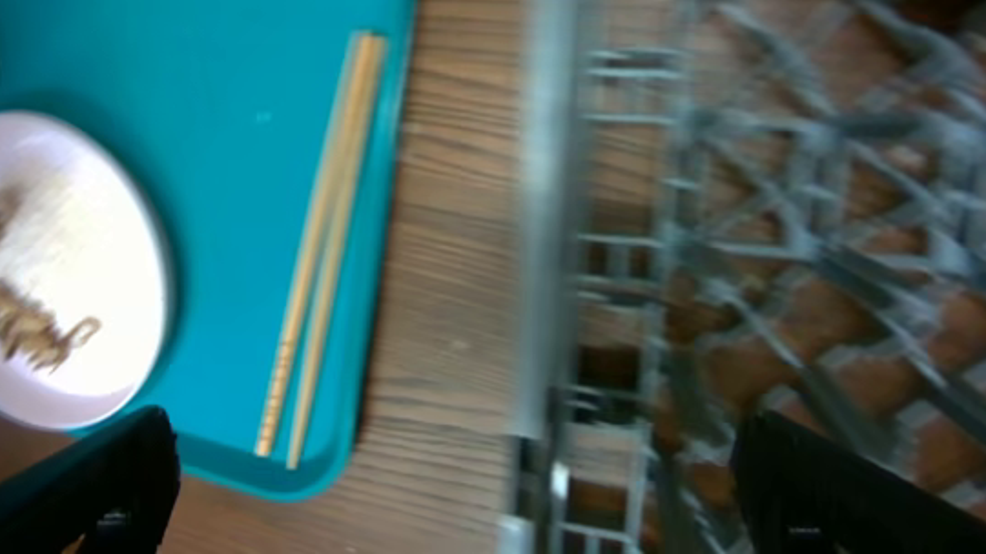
**Which border of the image, left or right, is farther from the teal plastic serving tray seen at (175, 8)?**
right

**If a pan meant to centre the white bowl seen at (10, 144) went the wrong way, which edge of the view would the white bowl seen at (10, 144) drift toward, right or left?**
left

**The white bowl seen at (10, 144) would fall on which page of a book spread, right or left, if the image is printed as-is?**
left

